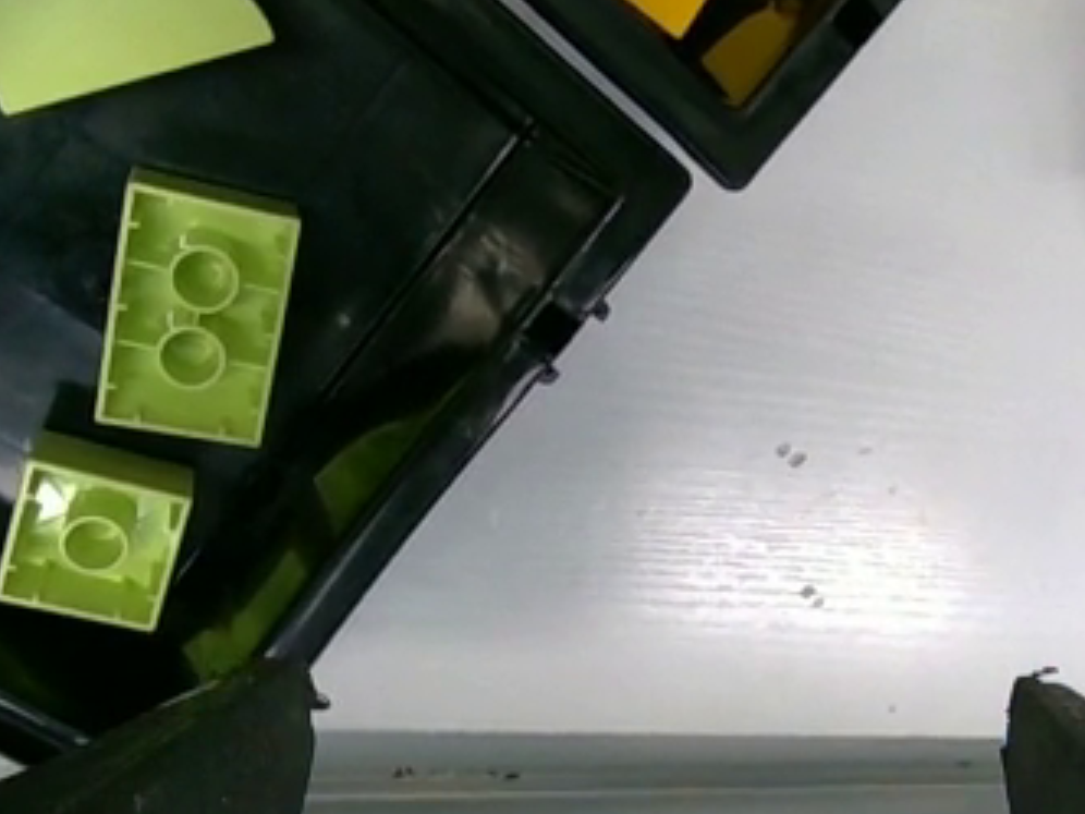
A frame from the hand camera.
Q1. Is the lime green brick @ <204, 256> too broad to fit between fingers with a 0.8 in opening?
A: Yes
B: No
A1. A

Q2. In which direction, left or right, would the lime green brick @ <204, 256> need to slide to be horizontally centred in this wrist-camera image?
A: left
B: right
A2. B

